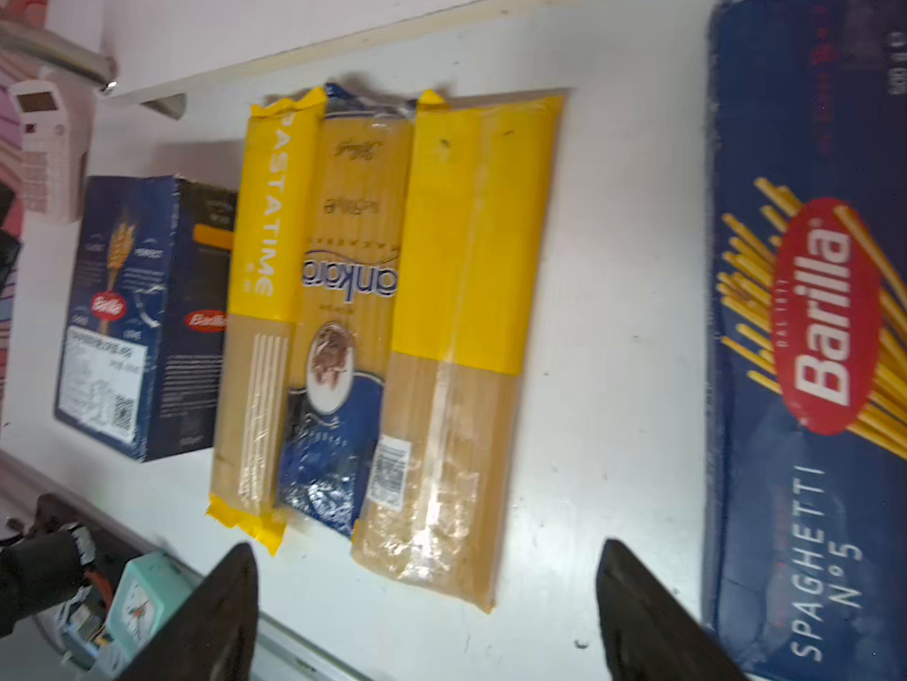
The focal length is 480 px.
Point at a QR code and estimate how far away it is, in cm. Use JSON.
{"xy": [391, 451], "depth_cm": 28.0}
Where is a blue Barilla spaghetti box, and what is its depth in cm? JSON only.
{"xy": [820, 154], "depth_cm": 18.8}
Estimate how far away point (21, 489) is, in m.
0.576
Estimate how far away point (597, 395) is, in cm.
25.8
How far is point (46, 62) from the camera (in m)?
0.376
